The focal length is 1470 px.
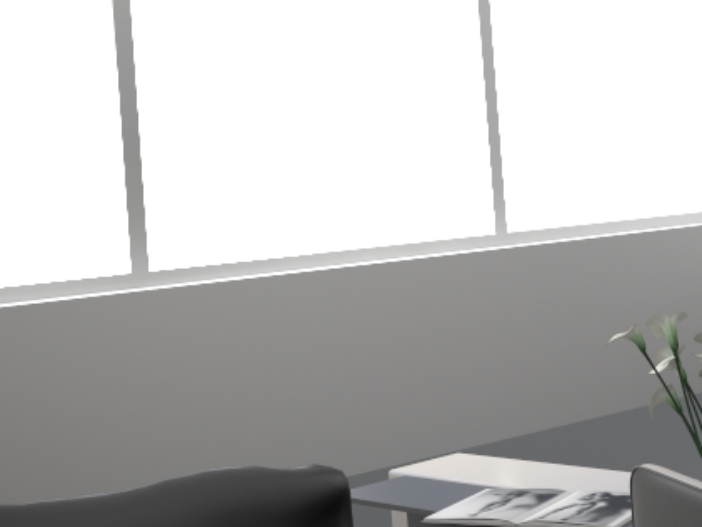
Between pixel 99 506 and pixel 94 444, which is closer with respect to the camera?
pixel 99 506

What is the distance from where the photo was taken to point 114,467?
18.4 ft

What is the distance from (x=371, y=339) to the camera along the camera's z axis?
20.7 feet

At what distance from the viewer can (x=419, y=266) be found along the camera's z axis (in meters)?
6.48

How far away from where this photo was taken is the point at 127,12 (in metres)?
5.86

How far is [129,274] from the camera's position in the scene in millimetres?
5871

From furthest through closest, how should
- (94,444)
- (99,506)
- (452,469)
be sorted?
(94,444) > (452,469) > (99,506)

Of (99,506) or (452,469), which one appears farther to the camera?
(452,469)

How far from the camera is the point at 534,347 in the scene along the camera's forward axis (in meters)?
6.90

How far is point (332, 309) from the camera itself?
6204 mm

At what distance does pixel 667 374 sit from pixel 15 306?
3.53 metres

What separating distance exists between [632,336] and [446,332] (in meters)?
2.80

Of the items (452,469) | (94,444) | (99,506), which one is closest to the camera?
(99,506)

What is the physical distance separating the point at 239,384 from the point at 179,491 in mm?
3925

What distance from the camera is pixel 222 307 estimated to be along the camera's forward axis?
19.3 ft

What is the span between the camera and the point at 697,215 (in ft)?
26.1

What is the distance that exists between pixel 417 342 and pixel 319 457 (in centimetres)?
69

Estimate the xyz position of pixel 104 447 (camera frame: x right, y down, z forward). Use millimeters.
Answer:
(-899, 670, 5576)

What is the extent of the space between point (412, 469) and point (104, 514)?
2.64 m

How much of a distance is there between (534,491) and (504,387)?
2771mm

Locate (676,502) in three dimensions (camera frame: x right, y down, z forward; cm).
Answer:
(54, 40, 244)

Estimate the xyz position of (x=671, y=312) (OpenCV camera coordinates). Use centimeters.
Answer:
(165, 25, 750)
